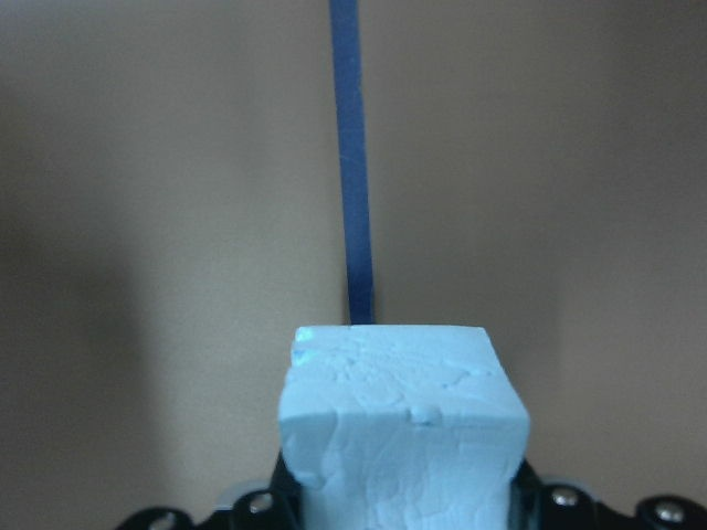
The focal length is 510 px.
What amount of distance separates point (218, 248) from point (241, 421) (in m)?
0.074

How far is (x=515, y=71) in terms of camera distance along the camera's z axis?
0.602ft

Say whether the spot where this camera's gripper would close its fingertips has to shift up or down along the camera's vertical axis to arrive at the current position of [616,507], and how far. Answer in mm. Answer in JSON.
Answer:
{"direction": "down", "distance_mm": 45}

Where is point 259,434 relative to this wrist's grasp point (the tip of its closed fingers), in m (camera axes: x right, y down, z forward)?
(-0.053, 0.014, 0.057)

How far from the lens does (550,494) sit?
110 mm

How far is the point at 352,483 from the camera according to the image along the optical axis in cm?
12.6

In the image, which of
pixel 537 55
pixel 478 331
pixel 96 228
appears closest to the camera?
pixel 478 331

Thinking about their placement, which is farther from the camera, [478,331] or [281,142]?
[281,142]

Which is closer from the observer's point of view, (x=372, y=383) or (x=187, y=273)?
(x=372, y=383)

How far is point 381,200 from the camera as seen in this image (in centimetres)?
19.5

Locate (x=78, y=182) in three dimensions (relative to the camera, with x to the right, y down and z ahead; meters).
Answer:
(-0.108, -0.032, 0.200)

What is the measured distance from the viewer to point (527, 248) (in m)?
0.196

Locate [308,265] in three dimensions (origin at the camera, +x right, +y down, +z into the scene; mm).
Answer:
(-18, 0, 202)

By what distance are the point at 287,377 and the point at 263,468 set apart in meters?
0.103

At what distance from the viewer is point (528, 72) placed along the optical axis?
0.602 feet

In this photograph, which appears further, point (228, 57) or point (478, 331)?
point (228, 57)

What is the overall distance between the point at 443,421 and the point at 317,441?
0.100ft

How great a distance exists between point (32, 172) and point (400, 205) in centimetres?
14.4

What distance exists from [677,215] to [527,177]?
0.058 m

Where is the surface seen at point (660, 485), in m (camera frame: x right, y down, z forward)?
(0.126, 0.092, 0.212)

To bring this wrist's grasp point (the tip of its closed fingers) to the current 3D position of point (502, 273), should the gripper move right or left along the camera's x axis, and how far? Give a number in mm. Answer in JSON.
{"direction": "right", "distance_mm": 45}

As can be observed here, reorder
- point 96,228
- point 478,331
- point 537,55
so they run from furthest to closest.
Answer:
point 96,228
point 537,55
point 478,331

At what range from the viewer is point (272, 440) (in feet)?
0.714

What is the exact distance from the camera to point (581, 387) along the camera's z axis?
0.206 meters

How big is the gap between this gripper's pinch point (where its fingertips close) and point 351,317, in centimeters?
6.0

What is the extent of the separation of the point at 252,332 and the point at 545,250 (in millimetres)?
119

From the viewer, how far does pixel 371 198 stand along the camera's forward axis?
0.195 metres
